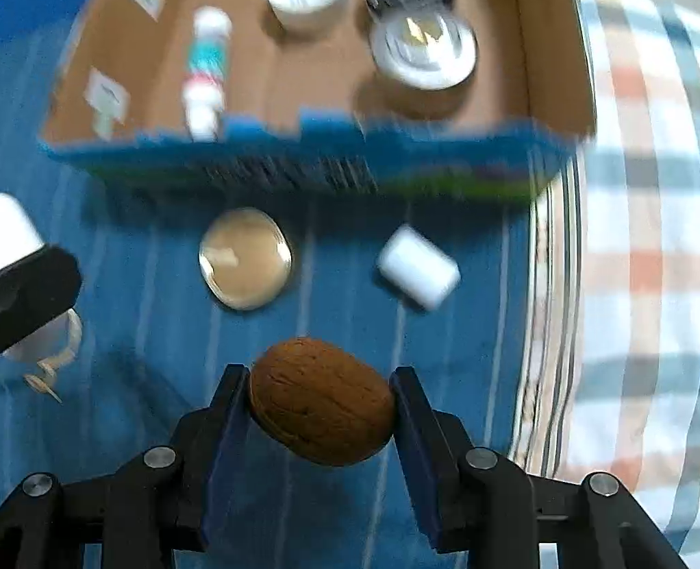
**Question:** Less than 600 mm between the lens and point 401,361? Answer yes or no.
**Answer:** yes

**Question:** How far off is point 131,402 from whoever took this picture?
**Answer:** 311 mm

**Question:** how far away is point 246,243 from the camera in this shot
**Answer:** 284 mm

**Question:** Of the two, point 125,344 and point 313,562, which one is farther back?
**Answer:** point 125,344

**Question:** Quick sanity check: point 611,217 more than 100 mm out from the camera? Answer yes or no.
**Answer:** yes

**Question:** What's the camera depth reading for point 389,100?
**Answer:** 291 mm

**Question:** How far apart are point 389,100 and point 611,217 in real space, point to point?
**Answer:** 184 mm

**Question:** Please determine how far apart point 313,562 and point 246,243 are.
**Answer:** 246 mm

